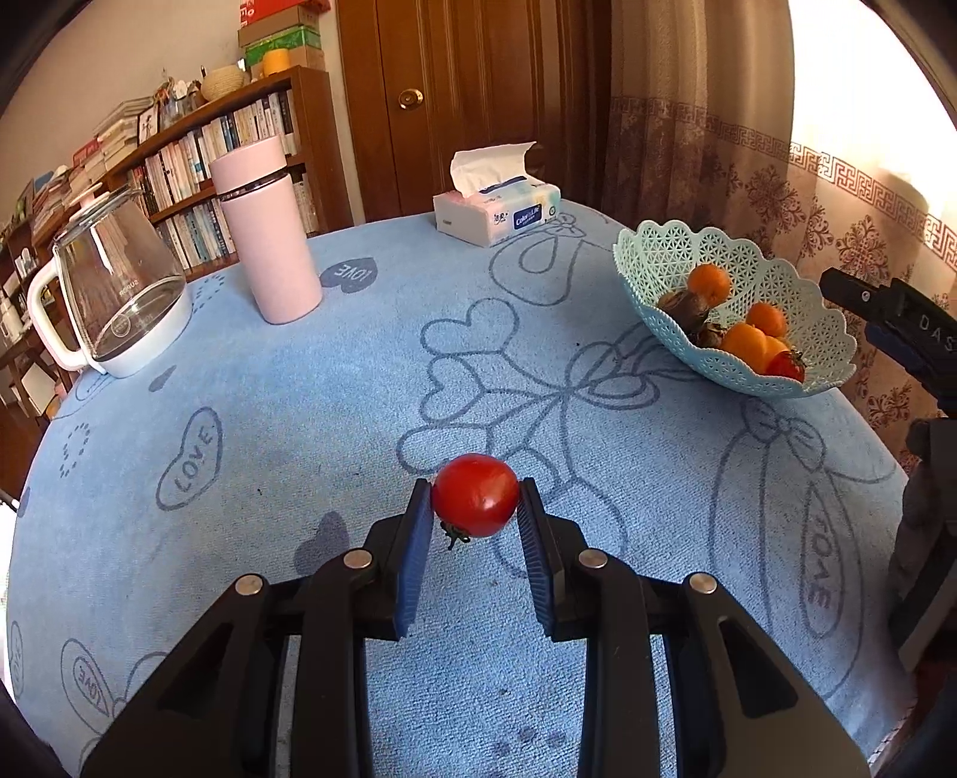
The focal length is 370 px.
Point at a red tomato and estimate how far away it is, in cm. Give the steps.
Location: (477, 490)
Edge pixels: (434, 511), (517, 479)
Span in the image = √((517 - 434)² + (511 - 479)²) = 89 px
Actual span ≈ 2.9 cm
Distance = focal length · actual span / span in the image = 370 · 2.9 / 89 = 12.1 cm
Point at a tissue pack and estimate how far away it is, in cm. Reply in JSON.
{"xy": [496, 201], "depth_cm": 34.8}
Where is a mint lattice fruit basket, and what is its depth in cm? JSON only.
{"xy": [656, 258], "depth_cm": 28.7}
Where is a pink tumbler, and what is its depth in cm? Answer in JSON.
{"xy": [254, 185], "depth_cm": 20.9}
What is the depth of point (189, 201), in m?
0.78
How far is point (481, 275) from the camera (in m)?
0.32
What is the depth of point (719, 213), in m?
0.67
